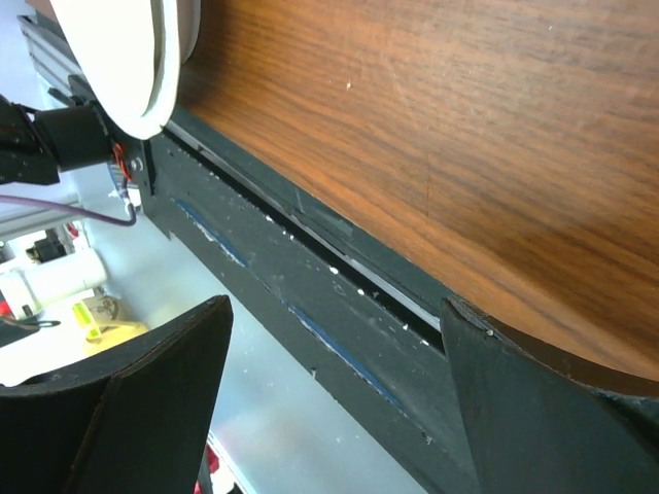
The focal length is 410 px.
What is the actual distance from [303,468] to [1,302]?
641mm

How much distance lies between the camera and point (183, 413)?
0.339ft

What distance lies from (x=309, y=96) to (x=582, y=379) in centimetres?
18.5

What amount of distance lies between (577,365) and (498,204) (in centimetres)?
8.9

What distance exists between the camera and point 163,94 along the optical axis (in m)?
0.241

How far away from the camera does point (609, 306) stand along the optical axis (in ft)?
0.466

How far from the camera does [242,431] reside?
1.712ft

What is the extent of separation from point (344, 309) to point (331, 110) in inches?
4.74

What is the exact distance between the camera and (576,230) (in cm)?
14.1

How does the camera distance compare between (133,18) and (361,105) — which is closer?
(361,105)

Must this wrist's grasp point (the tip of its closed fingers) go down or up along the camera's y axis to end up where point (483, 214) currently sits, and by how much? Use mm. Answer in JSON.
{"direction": "up", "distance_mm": 34}

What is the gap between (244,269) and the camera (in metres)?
0.338

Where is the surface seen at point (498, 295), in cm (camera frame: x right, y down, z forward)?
(7.0, 1.8, 17.4)

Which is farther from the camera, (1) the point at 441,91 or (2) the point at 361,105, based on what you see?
(2) the point at 361,105

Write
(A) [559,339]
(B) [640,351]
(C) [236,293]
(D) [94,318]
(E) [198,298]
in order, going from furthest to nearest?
(D) [94,318], (E) [198,298], (C) [236,293], (A) [559,339], (B) [640,351]

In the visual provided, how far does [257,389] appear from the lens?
423mm

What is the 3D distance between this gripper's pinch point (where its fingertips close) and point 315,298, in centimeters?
12.9

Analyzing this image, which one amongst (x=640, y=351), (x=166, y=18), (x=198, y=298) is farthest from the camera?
(x=198, y=298)

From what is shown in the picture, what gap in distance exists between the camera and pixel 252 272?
1.086ft

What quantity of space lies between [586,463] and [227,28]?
26.7cm

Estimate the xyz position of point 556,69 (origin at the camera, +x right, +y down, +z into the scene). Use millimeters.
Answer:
(69, -58, 126)

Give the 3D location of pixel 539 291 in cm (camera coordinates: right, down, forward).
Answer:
(8.0, 1.5, 16.0)

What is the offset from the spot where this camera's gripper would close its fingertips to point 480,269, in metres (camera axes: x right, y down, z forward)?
(0.064, -0.011, 0.026)

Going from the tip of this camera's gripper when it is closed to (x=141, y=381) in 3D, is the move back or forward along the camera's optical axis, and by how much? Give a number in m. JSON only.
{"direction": "back", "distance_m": 0.068}

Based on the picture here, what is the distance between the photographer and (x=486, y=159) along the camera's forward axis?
155 millimetres

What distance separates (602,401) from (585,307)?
10.6 centimetres

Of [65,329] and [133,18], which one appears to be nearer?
[133,18]
